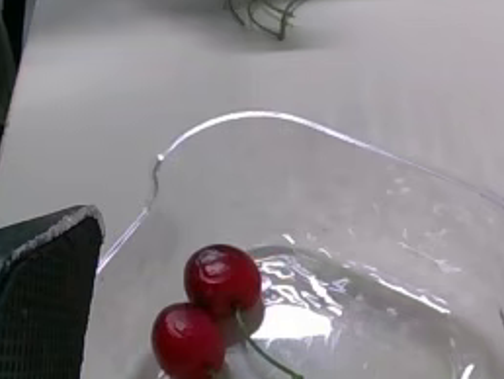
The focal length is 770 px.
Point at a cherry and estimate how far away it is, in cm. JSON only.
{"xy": [186, 340], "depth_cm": 28.9}
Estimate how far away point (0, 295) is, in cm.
7.0
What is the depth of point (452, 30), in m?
0.431
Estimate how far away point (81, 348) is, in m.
0.092
